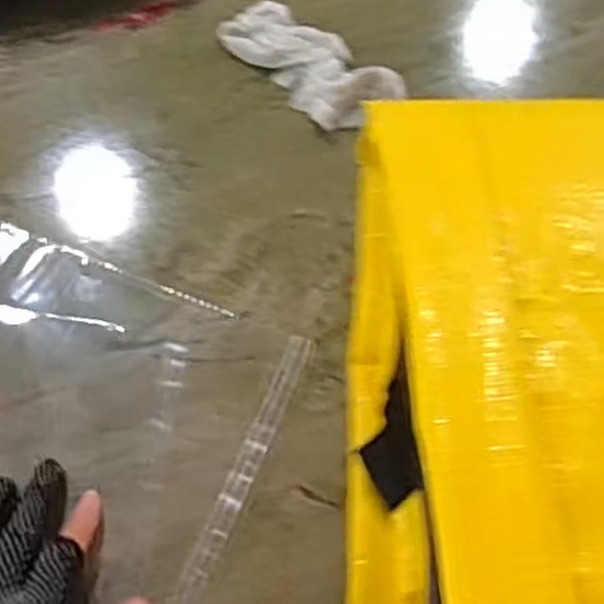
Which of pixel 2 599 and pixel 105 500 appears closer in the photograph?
pixel 2 599

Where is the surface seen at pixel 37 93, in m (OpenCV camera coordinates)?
(-0.193, -0.153, 0.567)

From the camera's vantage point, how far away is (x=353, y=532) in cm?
37.7

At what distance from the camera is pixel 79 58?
0.583 metres

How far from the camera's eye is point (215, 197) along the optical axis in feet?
1.770

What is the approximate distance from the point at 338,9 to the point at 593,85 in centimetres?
18.9

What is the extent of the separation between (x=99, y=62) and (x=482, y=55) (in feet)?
0.921

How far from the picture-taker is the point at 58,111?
0.563 meters

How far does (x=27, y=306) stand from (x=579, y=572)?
0.331 meters

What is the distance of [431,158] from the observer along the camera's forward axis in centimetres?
37.5

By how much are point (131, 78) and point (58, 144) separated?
7.7cm

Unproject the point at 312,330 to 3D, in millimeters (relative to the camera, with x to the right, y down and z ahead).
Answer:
(5, 16, 491)

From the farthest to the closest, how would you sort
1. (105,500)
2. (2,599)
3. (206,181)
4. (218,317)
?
1. (206,181)
2. (218,317)
3. (105,500)
4. (2,599)

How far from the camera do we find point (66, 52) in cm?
58.5

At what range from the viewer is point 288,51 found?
578 mm

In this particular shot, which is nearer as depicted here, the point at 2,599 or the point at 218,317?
the point at 2,599

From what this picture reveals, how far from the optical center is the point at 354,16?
2.051 feet

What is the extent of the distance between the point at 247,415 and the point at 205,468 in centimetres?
3.7

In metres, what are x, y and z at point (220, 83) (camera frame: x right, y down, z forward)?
(-0.060, -0.160, 0.583)

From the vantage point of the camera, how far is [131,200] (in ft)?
1.732

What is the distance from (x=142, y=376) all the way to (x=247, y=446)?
0.240 feet

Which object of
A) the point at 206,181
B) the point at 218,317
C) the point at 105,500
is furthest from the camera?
the point at 206,181
